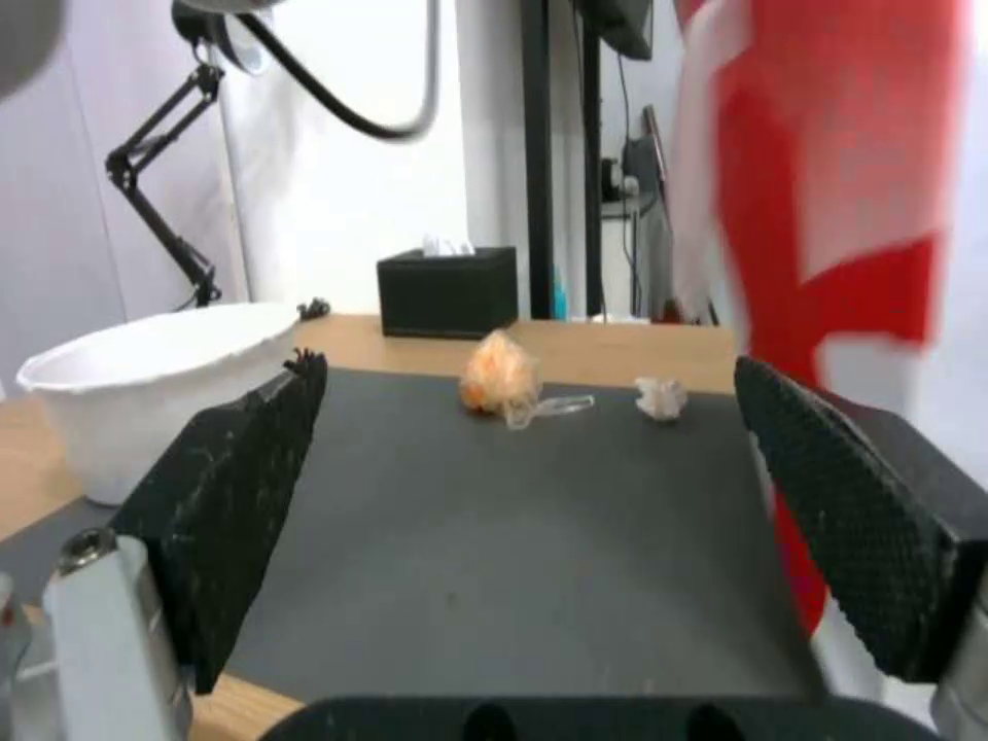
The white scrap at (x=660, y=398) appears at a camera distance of 478 millimetres.
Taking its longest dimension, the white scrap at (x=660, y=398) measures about 46 millimetres.
